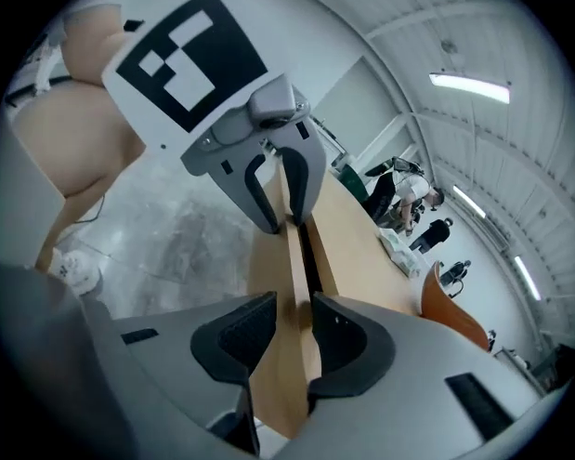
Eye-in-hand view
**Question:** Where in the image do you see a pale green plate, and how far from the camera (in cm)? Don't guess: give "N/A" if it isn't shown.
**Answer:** N/A

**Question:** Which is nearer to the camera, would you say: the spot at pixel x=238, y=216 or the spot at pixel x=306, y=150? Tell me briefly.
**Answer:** It looks like the spot at pixel x=306, y=150 is nearer.

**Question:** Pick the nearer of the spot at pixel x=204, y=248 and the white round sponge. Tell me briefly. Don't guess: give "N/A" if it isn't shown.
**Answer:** N/A

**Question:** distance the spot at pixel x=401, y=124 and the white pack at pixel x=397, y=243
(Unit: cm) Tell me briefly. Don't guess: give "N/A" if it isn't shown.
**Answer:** It comes to 368.8 centimeters.

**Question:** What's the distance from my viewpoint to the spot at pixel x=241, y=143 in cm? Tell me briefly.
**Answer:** Estimated at 9.2 centimeters.

